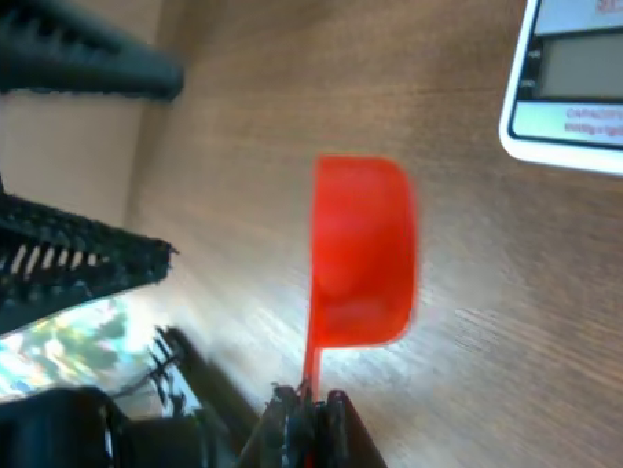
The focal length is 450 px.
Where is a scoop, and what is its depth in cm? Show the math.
Pixel: (362, 248)
Endpoints: (311, 275), (415, 281)
Size in the image = sqrt((415 - 311)**2 + (281 - 275)**2) = 104 px
Physical size ~ 2.7 cm
Depth = focal length * physical size / size in the image = 450 * 2.7 / 104 = 11.7 cm
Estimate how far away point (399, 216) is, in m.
0.112
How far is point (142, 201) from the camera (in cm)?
73.3
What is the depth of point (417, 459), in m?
0.218
